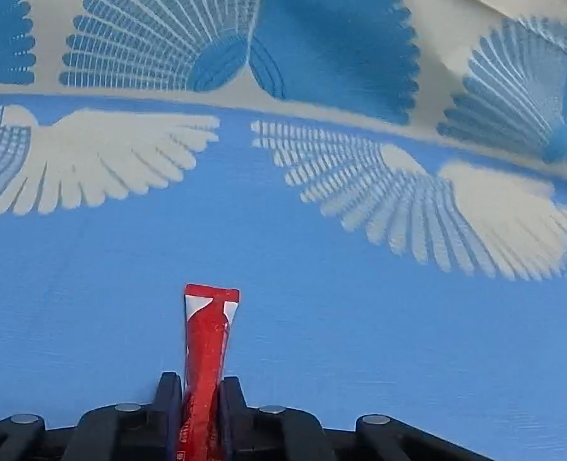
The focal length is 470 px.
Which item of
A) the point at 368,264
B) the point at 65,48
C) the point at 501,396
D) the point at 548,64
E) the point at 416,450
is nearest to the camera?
the point at 416,450

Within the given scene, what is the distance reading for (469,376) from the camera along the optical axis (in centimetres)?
19.1

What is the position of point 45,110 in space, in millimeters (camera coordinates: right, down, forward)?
(-178, -97, 323)

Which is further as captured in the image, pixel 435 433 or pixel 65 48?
pixel 65 48

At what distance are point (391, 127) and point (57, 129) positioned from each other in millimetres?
252

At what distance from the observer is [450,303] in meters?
0.232

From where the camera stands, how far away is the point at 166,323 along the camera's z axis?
186 mm

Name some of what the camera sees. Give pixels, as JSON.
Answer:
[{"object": "red stick packet", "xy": [203, 359]}]

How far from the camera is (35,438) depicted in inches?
2.88

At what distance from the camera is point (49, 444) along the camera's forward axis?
0.075m

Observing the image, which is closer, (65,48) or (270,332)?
(270,332)

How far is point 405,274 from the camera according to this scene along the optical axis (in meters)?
0.246

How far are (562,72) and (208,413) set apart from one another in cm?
41.8

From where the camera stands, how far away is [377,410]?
0.168m

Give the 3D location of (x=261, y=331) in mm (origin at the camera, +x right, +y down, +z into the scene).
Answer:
(-9, 41, 193)

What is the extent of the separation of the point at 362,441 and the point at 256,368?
0.093 m

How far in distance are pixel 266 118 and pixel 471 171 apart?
16.9 cm

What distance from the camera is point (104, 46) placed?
32.1 cm
